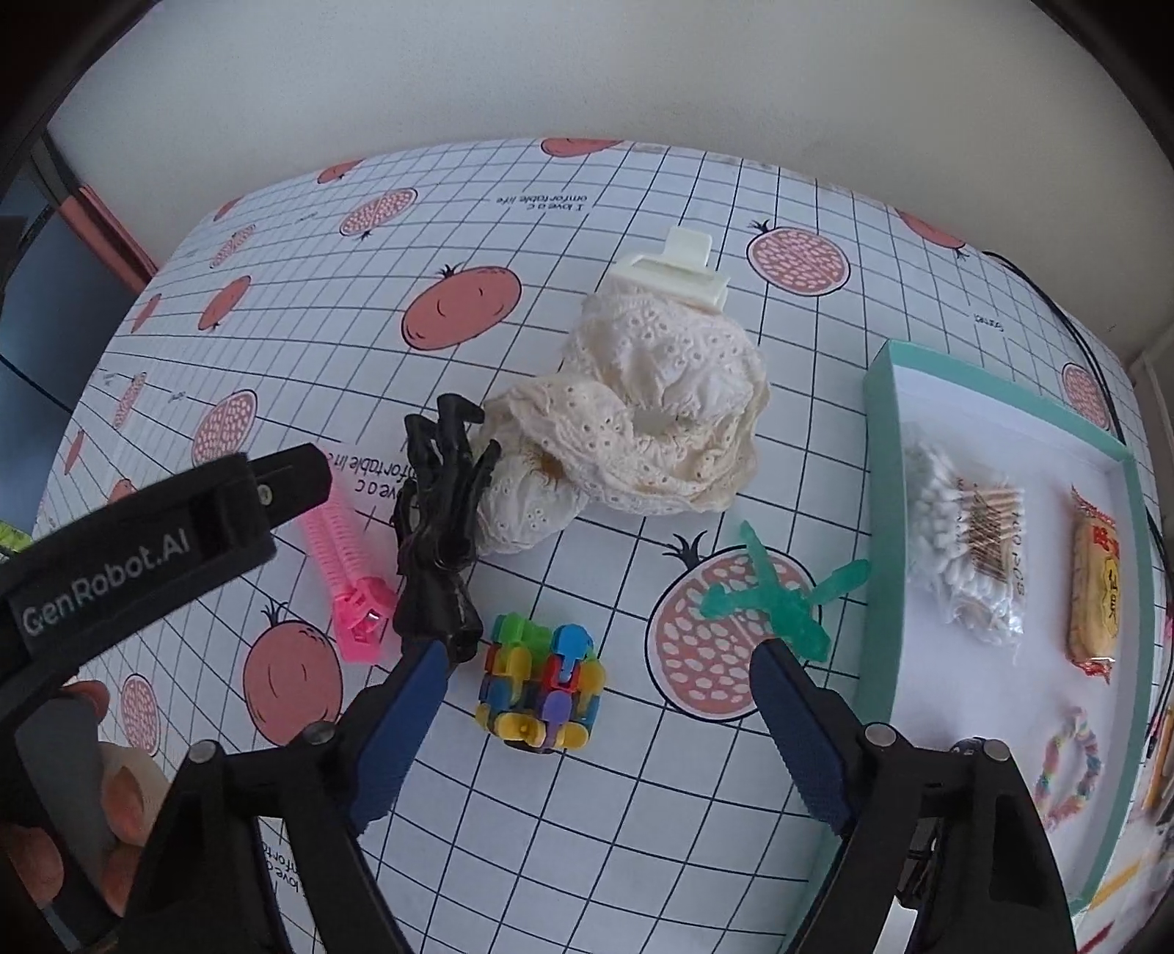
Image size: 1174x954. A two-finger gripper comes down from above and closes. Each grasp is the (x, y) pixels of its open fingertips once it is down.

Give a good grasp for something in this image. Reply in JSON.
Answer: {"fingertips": [[544, 355], [580, 534]]}

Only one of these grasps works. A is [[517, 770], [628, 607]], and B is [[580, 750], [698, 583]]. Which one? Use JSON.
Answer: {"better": "A", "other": "slips"}

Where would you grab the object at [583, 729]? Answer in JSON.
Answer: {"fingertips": [[471, 658], [635, 699]]}

